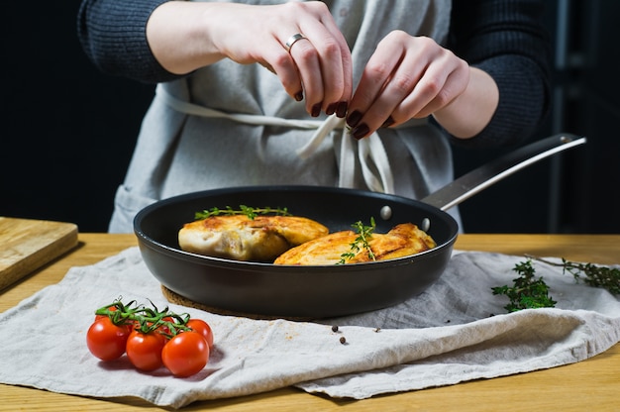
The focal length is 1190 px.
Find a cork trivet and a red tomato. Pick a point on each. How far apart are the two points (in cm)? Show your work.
Cork trivet: at (221, 311), depth ≈ 102.7 cm
Red tomato: at (185, 354), depth ≈ 89.0 cm
Offset across the image ≈ 2.6 cm
Depth offset = 102.7 - 89.0 = 13.7 cm
Total distance = sqrt(offset across the image^2 + depth offset^2) = sqrt(2.6^2 + 13.7^2) = 13.9 cm
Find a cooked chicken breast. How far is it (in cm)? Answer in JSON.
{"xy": [344, 243], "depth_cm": 105.7}
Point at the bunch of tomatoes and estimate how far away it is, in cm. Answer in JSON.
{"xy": [151, 338], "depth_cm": 90.9}
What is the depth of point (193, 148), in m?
1.404
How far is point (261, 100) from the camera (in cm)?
139.8
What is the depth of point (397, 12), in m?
1.372
